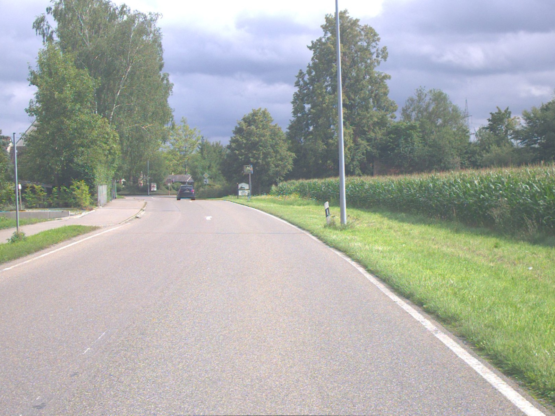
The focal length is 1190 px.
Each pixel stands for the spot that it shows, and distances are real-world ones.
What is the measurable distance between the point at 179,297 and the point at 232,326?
3.40 m

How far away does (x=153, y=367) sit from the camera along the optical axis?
964 centimetres

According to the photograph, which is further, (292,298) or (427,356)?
(292,298)

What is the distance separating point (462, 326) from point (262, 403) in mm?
4692

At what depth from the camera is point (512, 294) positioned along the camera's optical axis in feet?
49.7

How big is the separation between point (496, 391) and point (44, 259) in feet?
55.2

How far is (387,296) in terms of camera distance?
15.7 metres

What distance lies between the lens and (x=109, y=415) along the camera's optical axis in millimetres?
7711

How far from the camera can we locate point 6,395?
8.49 m

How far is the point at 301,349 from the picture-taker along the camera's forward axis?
10606 mm

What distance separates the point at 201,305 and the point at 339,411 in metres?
6.75

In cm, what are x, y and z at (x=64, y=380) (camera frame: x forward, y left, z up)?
(897, 161, -129)

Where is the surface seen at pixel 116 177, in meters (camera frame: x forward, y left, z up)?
(79.61, 10.77, 2.02)

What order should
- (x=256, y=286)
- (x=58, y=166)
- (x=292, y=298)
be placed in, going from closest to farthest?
(x=292, y=298) < (x=256, y=286) < (x=58, y=166)

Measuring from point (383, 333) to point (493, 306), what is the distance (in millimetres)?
1799

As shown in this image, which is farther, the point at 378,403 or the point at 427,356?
the point at 427,356

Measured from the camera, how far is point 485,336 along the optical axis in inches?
437

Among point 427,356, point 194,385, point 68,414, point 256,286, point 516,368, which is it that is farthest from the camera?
point 256,286

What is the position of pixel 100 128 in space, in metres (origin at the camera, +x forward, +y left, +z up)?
(76.77, 11.42, 5.11)

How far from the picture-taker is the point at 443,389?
28.6 ft

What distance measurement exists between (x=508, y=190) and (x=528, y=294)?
24198 millimetres

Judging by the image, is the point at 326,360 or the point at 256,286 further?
the point at 256,286

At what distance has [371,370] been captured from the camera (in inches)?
375
